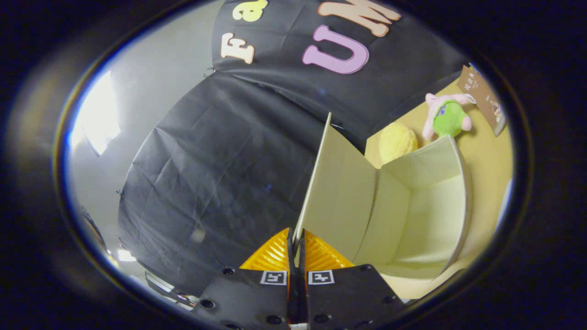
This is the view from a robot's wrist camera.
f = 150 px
### Depth reading at the point at (288, 268)? Answer in millimetres. A rough figure will do.
75 mm.

### Depth reading at the point at (273, 136)? Answer in millimetres. A rough figure will do.
829 mm.

### Depth reading at the point at (326, 86)? Answer in millimetres. A rough figure will do.
739 mm.

### Depth reading at the point at (381, 232)? Answer in millimetres. A rough figure will do.
242 mm.

### Depth reading at the point at (217, 179)? Answer in millimetres. A rough figure will do.
682 mm.

### Depth reading at the point at (209, 242)? Answer in millimetres. A rough figure will do.
576 mm.

### Checking: how far is the point at (353, 135) from my camera right now? Answer in millimetres. A rough figure will do.
983 mm.

### How much is the distance from the point at (217, 179) to the point at (326, 86)? Answer in millimetres. A rough figure will do.
843 mm.

